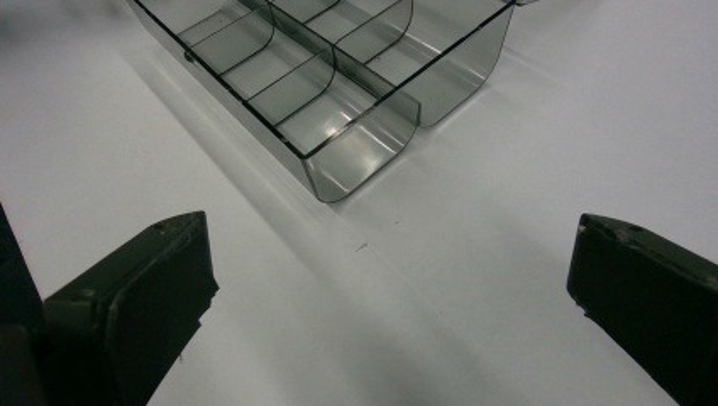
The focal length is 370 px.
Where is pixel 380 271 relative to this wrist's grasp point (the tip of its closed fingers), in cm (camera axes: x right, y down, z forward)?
(0.0, 2.3, 4.2)

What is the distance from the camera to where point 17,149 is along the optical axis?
0.702 feet

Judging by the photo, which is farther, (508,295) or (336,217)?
(336,217)

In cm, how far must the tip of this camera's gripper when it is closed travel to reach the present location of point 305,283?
6.0

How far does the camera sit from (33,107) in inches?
9.10

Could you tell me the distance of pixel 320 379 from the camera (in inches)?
5.38

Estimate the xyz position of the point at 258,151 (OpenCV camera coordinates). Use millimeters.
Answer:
(-53, -27, 193)

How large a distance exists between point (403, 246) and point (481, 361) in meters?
0.053

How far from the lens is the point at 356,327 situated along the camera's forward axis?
0.474ft

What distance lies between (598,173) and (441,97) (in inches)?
3.12

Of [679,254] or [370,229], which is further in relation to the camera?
[370,229]

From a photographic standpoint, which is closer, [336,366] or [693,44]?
[336,366]

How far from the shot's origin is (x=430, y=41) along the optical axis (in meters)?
0.218

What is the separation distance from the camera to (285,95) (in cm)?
21.0

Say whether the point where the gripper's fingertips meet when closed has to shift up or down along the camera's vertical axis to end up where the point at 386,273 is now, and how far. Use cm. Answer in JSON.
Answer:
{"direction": "down", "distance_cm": 2.3}

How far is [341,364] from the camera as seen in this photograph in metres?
0.138

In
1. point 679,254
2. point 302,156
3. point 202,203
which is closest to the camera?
point 679,254

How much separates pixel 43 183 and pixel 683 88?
0.338 m

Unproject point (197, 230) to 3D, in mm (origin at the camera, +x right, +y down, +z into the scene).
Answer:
(-35, 6, 80)

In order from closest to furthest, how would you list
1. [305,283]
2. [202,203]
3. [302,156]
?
[302,156] < [305,283] < [202,203]

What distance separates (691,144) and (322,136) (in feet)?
0.571

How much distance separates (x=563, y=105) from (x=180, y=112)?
0.690 feet

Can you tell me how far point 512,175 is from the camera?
170mm

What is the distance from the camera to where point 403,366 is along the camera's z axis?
13.6 centimetres

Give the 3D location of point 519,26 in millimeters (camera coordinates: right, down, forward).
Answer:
(96, -106, 219)

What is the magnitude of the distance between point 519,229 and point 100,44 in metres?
0.295

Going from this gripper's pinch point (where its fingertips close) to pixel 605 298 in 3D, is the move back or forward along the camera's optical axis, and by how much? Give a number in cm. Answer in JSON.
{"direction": "back", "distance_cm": 3.5}
